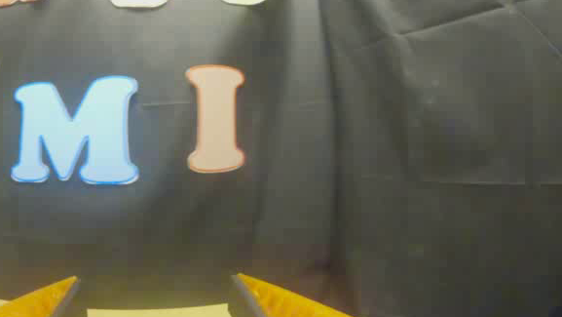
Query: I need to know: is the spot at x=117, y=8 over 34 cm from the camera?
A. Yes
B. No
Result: A.
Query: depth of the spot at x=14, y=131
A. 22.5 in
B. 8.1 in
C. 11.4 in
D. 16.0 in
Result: A.
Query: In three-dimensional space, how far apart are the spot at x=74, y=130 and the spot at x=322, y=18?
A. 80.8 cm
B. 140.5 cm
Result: A.
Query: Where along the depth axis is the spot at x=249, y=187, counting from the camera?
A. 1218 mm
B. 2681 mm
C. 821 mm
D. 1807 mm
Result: C.
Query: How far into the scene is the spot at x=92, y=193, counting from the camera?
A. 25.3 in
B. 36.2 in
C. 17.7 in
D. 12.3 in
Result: A.
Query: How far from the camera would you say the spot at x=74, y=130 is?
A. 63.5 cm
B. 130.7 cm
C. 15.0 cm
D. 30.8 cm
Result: A.
